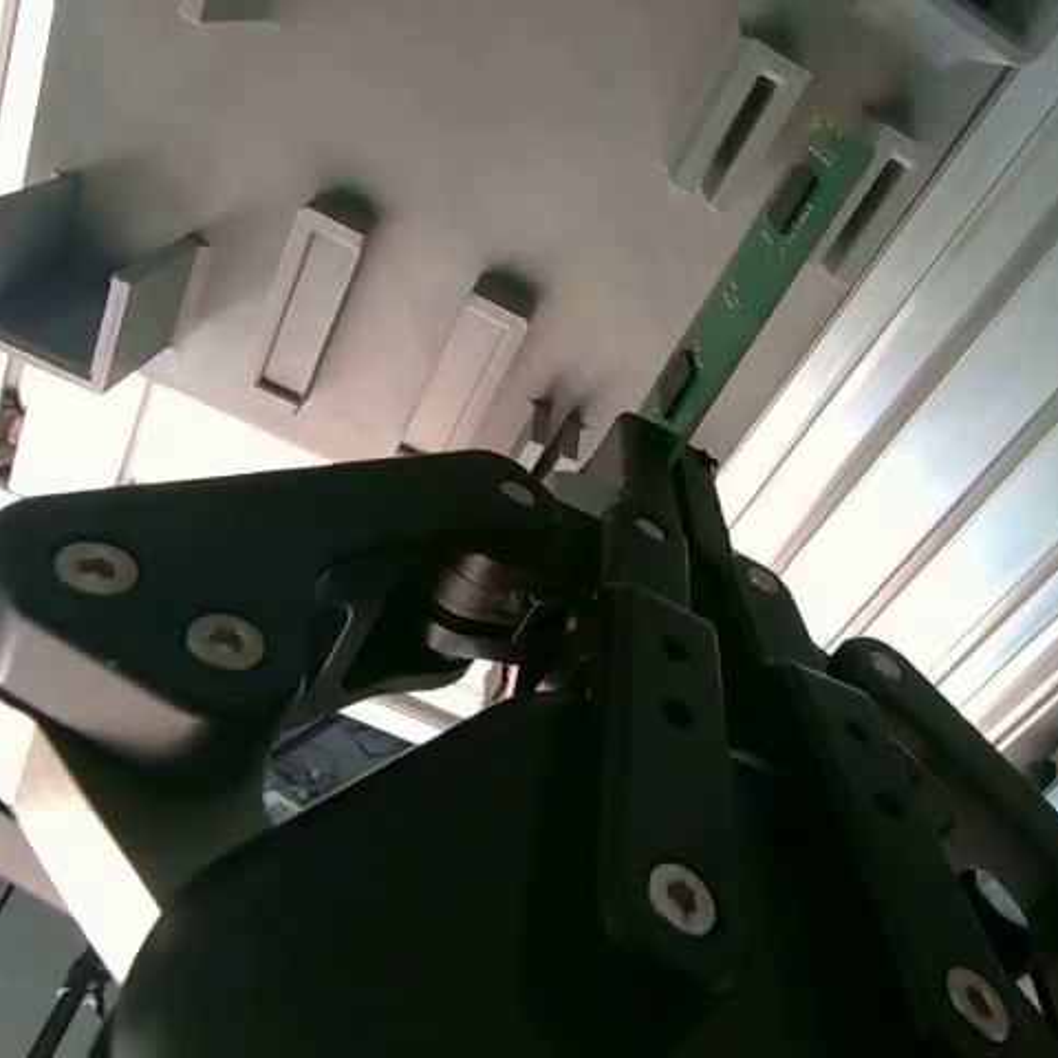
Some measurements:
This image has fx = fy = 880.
Input: The green strip @ (770,254): how long?
Options: 11.7 cm | 1.6 cm | 6.0 cm | 3.1 cm
Output: 6.0 cm
Input: Camera-to-green strip @ (770,254) range?
Options: 28.8 cm | 15.8 cm
Output: 15.8 cm
